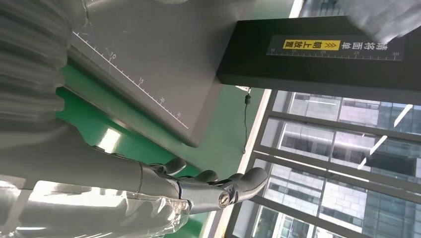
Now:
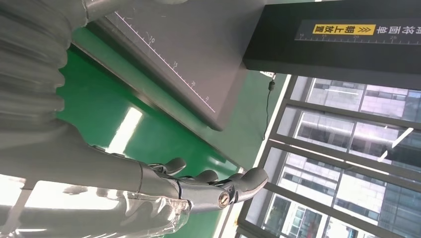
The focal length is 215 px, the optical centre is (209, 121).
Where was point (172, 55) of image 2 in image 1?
[137, 72]
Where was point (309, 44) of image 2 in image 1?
[279, 59]
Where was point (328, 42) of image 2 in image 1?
[297, 57]
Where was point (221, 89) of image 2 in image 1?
[194, 105]
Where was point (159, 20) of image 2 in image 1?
[120, 36]
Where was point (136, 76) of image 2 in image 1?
[99, 94]
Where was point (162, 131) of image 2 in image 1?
[132, 150]
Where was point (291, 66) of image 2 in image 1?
[264, 80]
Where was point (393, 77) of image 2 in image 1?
[359, 90]
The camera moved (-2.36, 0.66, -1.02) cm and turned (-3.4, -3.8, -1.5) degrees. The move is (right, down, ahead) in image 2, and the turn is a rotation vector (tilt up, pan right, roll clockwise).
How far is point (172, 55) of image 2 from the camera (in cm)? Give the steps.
Match in image 1: (137, 72)
Lens distortion: small
Without the rotation = (137, 72) rotated by (3.4, 3.8, 1.5) degrees = (153, 58)
Shift in x = 153 - 172 = -19 px
Pixels from centre = 153 - 209 = -56 px
Depth = (focal length · move right - pixels from centre · move ahead) / shift = (215 · (-2.36) - (-56) · (-1.02)) / (-19) = (-507.4 - 57.12) / (-19) = -564.52 / (-19) = 29.7 cm
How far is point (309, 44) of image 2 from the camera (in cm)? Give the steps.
Match in image 1: (279, 59)
Lens distortion: small
Without the rotation = (279, 59) rotated by (3.4, 3.8, 1.5) degrees = (299, 45)
Shift in x = 299 - 309 = -10 px
Pixels from centre = 299 - 209 = 90 px
Depth = (focal length · move right - pixels from centre · move ahead) / shift = (215 · (-2.36) - 90 · (-1.02)) / (-10) = (-507.4 - (-91.8)) / (-10) = -415.6 / (-10) = 41.6 cm
